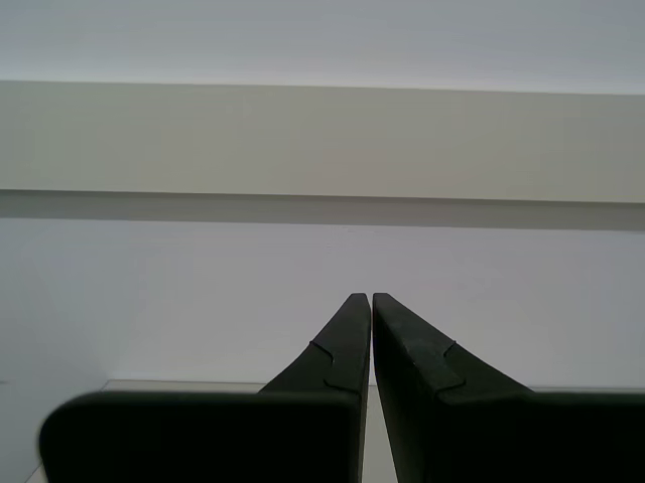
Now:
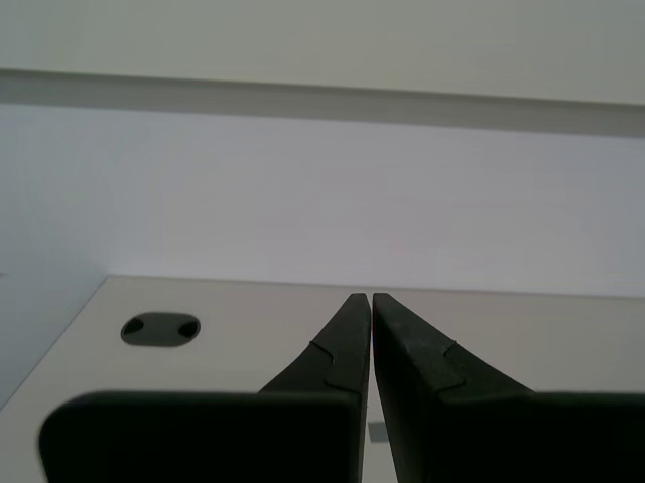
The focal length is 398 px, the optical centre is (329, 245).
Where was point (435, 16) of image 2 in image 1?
[425, 133]
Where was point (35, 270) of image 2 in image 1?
[38, 372]
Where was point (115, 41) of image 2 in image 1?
[127, 164]
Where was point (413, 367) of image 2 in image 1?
on the gripper
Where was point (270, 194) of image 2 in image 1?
[273, 293]
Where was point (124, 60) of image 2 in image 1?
[135, 180]
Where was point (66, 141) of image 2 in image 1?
[76, 250]
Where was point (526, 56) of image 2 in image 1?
[513, 164]
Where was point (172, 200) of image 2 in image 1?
[177, 302]
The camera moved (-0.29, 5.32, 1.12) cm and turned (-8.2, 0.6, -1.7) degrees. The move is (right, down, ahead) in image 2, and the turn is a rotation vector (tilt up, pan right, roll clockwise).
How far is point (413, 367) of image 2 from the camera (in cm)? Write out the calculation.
Match in image 1: it moves with the camera, so can't triangulate
Depth by eye ≈ 6.6 cm
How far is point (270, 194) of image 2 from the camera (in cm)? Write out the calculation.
Match in image 1: (273, 293)
Lens distortion: small
Corrected for the turn = (273, 293) rotated by (8.2, -0.6, 1.7) degrees = (269, 234)
Parallax in y = 234 − 194 = 40 px
Pixels from centre = 234 − 245 = -11 px
Depth = (focal length × move down − pixels from centre × move ahead) / parallax = (398 × 5.32 − (-11) × 1.12) / 40 = (2117.36 − (-12.32)) / 40 = 2129.68 / 40 = 53.2 cm
